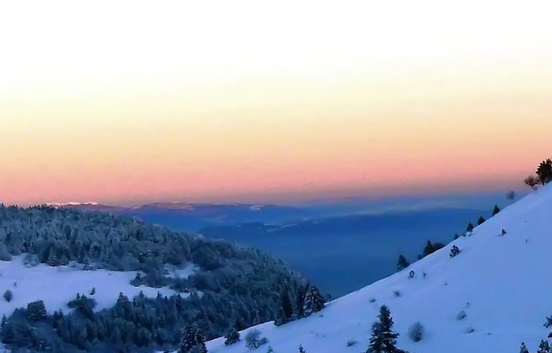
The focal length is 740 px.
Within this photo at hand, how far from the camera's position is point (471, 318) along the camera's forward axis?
7429cm

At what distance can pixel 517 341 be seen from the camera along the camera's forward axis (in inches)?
2632

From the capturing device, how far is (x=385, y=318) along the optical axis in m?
21.1

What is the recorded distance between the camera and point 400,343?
72.4 metres

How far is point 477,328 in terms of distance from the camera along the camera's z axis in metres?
71.8
